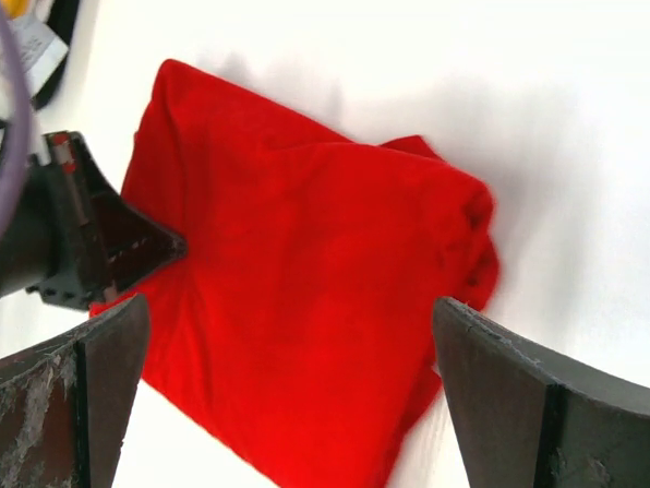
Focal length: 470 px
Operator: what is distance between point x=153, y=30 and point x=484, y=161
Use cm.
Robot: 31.9cm
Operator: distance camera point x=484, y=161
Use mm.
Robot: 253mm
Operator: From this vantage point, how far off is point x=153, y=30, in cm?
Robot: 40.9cm
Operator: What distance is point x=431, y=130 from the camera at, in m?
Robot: 0.270m
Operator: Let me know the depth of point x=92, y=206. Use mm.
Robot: 259mm
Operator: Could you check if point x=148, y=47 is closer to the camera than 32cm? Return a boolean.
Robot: false
